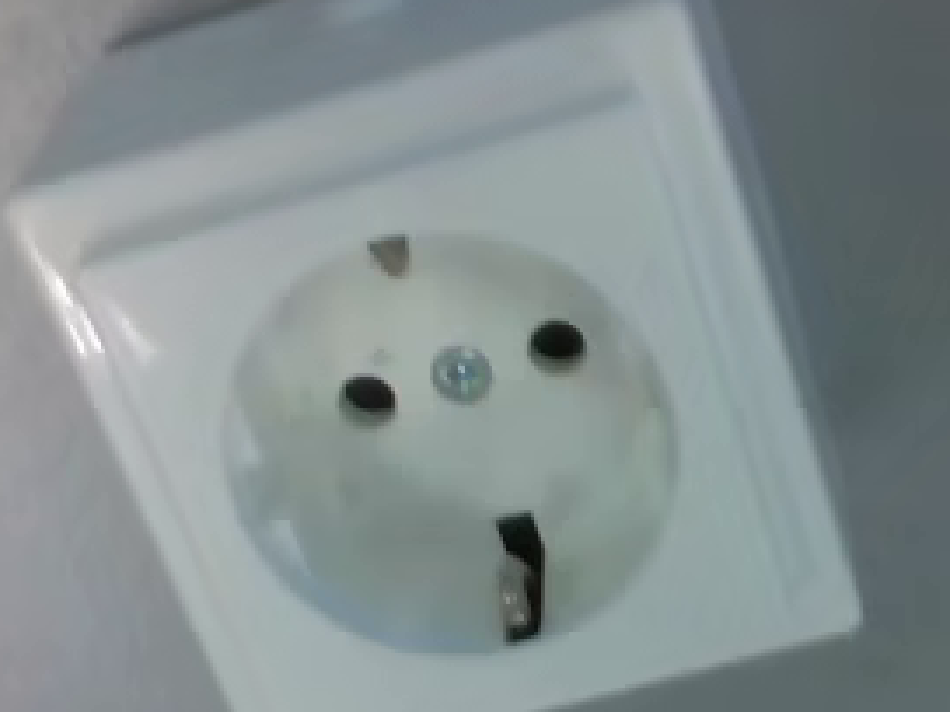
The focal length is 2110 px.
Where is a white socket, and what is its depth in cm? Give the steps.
Location: (403, 260)
Edges: (105, 432), (773, 252)
Size in the image = sqrt((773 - 105)^2 + (432 - 252)^2) = 692 px
Actual size ≈ 5.9 cm
Distance = focal length * actual size / size in the image = 2110 * 5.9 / 692 = 18.0 cm
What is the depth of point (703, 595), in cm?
18.8
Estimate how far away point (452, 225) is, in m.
0.172
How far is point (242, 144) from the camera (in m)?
0.173
